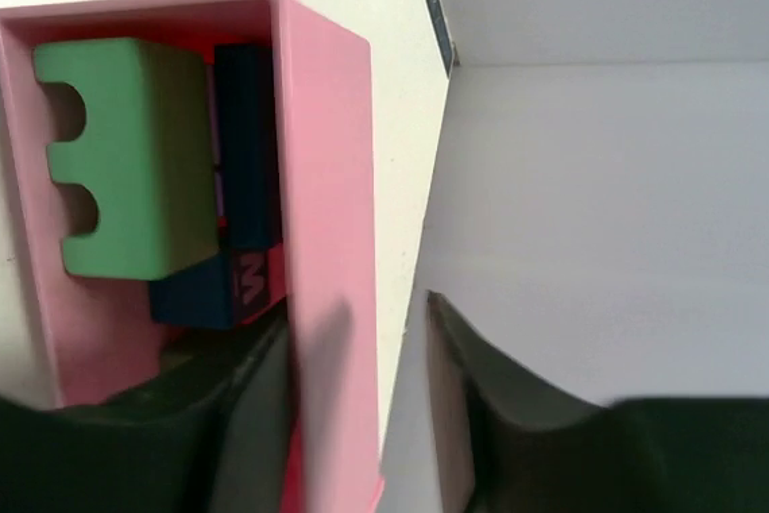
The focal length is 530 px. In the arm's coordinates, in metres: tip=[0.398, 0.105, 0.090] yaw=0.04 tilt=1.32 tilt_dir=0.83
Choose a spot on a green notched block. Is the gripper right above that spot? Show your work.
Green notched block: pixel (142, 159)
Spot straight below the gripper: (339, 301)
Offset right in the image ≈ -0.035 m
Offset up in the image ≈ 0.039 m
Image right, in the arm's axes = (cos(yaw), sin(yaw)) = (cos(0.04), sin(0.04)) = (0.999, 0.040)
Image up, in the arm's axes = (-sin(yaw), cos(yaw)) = (-0.040, 0.999)
Move = offset right × image right + offset up × image up = -0.035 × (0.999, 0.040) + 0.039 × (-0.040, 0.999) = (-0.037, 0.038) m
Target = tip + move = (0.398, 0.105) + (-0.037, 0.038) = (0.361, 0.143) m
Distance to move = √((-0.037)² + 0.038²) = 0.053 m
Lined up (within 0.02 m)? 0.053 ≥ 0.02, so no
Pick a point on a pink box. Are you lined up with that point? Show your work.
Pink box: pixel (104, 342)
Spot straight below the gripper: (339, 301)
Offset right in the image ≈ -0.023 m
Offset up in the image ≈ -0.013 m
Image right, in the arm's axes = (cos(yaw), sin(yaw)) = (cos(0.04), sin(0.04)) = (0.999, 0.040)
Image up, in the arm's axes = (-sin(yaw), cos(yaw)) = (-0.040, 0.999)
Move = offset right × image right + offset up × image up = -0.023 × (0.999, 0.040) + (-0.013) × (-0.040, 0.999) = (-0.022, -0.014) m
Target = tip + move = (0.398, 0.105) + (-0.022, -0.014) = (0.376, 0.091) m
Distance to move = √((-0.022)² + (-0.014)²) = 0.026 m
Lined up (within 0.02 m)? 0.026 ≥ 0.02, so no
